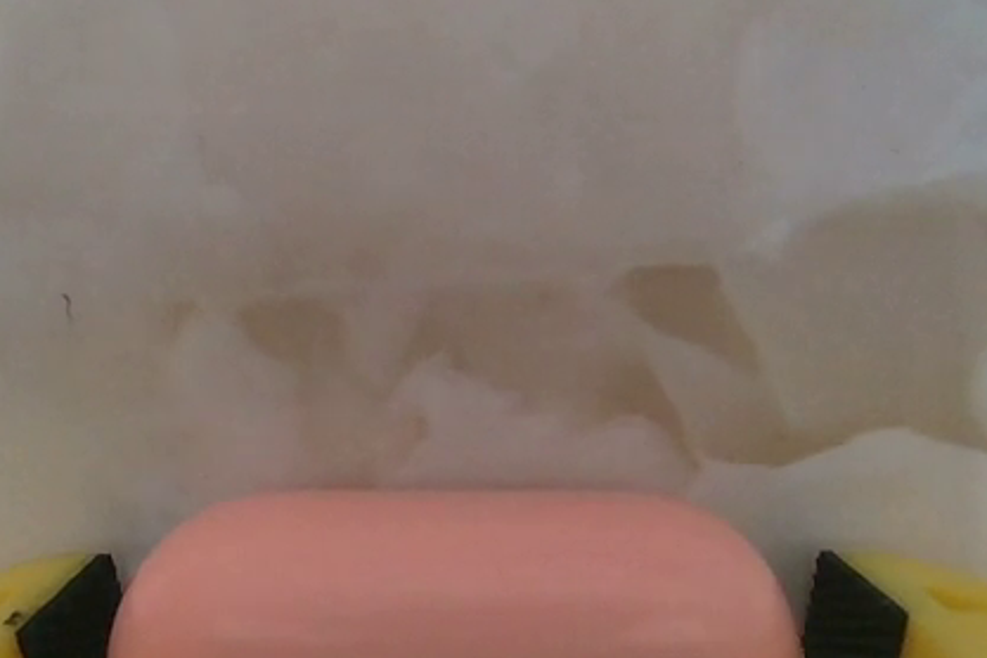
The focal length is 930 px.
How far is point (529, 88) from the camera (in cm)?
8.4
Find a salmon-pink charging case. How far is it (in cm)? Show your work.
Location: (325, 649)
Edges: (112, 648), (798, 648)
Size in the image = 798 - 112 = 686 px
Real size ~ 5.7 cm
Depth = focal length * real size / size in the image = 930 * 5.7 / 686 = 7.7 cm
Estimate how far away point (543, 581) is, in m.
0.075
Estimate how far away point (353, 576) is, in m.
0.075
